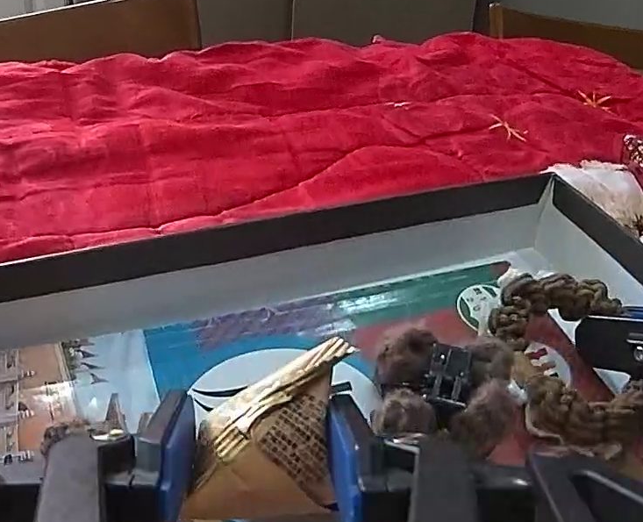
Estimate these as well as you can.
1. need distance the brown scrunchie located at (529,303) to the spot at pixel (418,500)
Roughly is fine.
0.16m
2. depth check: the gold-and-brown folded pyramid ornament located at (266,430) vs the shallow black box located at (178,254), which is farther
the shallow black box
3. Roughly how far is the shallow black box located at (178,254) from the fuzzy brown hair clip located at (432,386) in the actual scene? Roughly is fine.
0.10m
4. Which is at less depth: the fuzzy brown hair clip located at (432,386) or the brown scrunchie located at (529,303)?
the fuzzy brown hair clip
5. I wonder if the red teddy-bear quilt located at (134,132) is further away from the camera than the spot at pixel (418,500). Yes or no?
yes
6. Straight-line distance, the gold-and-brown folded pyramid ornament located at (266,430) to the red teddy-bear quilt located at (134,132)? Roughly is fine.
0.26m
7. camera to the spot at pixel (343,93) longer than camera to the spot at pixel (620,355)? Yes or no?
yes
